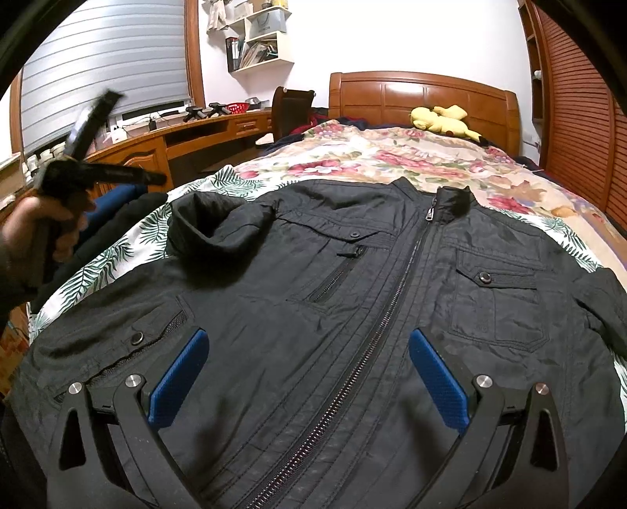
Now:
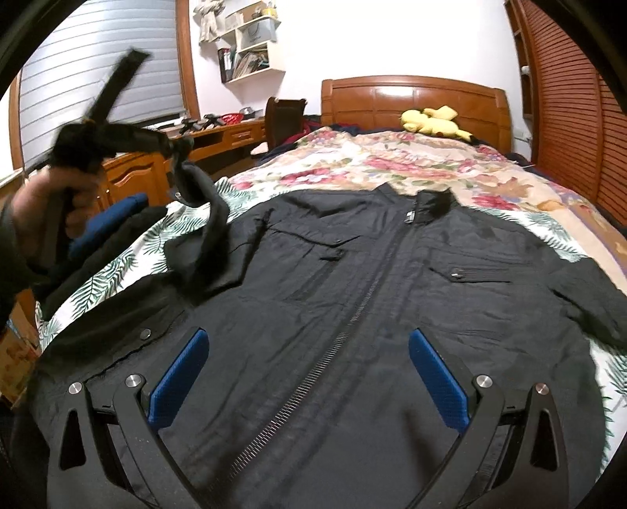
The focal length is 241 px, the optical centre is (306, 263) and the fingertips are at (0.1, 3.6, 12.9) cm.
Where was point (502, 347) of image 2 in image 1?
[534, 358]
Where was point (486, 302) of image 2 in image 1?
[515, 310]
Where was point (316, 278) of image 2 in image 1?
[333, 278]
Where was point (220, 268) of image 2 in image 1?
[224, 261]
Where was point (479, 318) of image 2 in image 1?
[510, 327]
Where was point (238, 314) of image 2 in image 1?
[244, 315]
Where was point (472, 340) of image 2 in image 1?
[506, 351]
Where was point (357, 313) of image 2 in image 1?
[385, 320]
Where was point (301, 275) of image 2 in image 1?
[316, 274]
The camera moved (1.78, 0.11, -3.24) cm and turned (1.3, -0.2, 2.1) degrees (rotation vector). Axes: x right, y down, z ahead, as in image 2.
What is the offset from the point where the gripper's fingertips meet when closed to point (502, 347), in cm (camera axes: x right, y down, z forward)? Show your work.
Same point in image 1: (534, 358)
Lens distortion: too large to triangulate
Depth by eye ≈ 13.7 cm
Right of the camera ≈ 15.8 cm
Down from the camera ≈ 6.8 cm
Offset = (right, down, depth) - fingertips = (15.8, 6.8, 13.7) - (0.1, 3.6, 12.9) = (15.7, 3.2, 0.8) cm
Between the fingers? no
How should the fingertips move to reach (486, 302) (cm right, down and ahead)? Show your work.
Same point in image 1: (515, 310)
Lens distortion: too large to triangulate
Depth by eye ≈ 18.9 cm
Right of the camera ≈ 18.0 cm
Down from the camera ≈ 3.9 cm
Offset = (right, down, depth) - fingertips = (18.0, 3.9, 18.9) - (0.1, 3.6, 12.9) = (17.9, 0.3, 6.0) cm
Between the fingers? no
